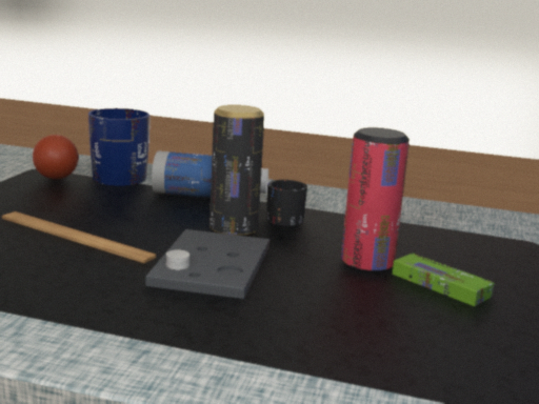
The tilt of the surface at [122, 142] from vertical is 2°.
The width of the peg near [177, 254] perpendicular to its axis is 21 mm.
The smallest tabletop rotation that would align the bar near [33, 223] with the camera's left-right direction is 31°.
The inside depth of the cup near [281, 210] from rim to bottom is 35 mm.
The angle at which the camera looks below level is 18°.
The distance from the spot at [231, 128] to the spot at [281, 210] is 126 mm.
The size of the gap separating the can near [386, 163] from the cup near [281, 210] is 95 mm.
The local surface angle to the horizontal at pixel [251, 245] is 0°.
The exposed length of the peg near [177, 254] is 11 mm.
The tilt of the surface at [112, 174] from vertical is 5°.
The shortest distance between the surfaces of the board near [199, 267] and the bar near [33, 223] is 12 mm.
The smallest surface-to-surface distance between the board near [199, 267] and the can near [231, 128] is 13 mm.
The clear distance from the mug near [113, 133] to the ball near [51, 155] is 14 mm.
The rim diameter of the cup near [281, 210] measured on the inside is 37 mm.
